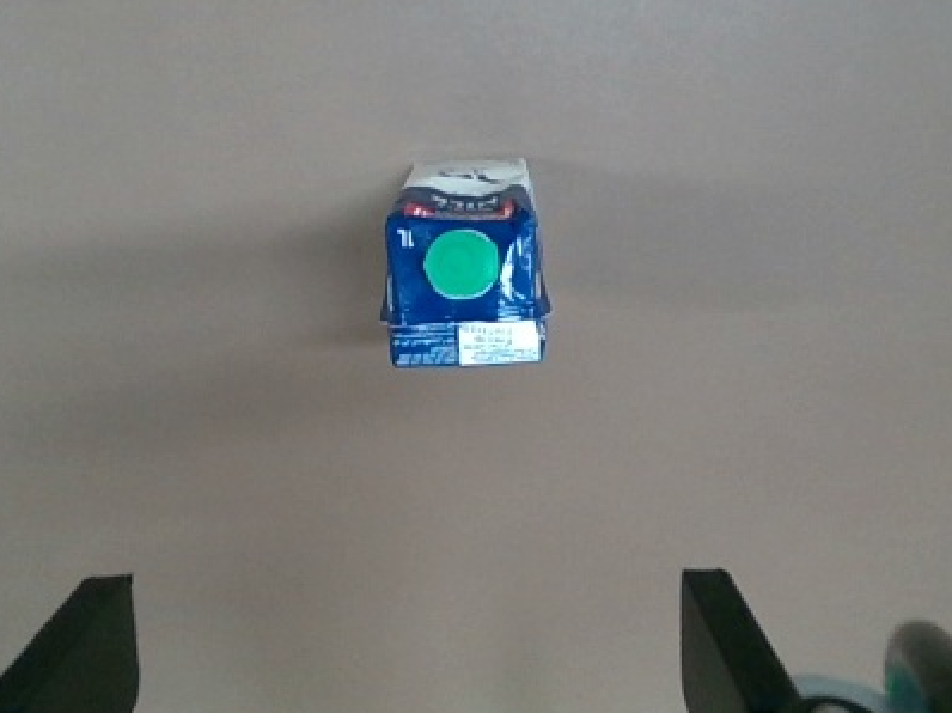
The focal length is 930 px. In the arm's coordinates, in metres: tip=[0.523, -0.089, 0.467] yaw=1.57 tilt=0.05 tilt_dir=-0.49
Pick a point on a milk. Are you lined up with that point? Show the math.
Milk: pixel (465, 269)
Where the gripper would land: (454, 286)
Offset right in the image ~ 0.005 m
Offset up in the image ~ 0.008 m
Image right, in the arm's axes = (cos(yaw), sin(yaw)) = (cos(1.57), sin(1.57)) = (0.001, 1.000)
Image up, in the arm's axes = (-sin(yaw), cos(yaw)) = (-1.000, 0.001)
Move = offset right * image right + offset up * image up = 0.005 * (0.001, 1.000) + 0.008 * (-1.000, 0.001) = (-0.008, 0.005) m
Goal = tip + move = (0.523, -0.089) + (-0.008, 0.005) = (0.515, -0.084) m
Length of the move = sqrt((-0.008)**2 + 0.005**2) = 0.009 m
Lined up (within 0.02 m)? 0.009 < 0.02, so yes
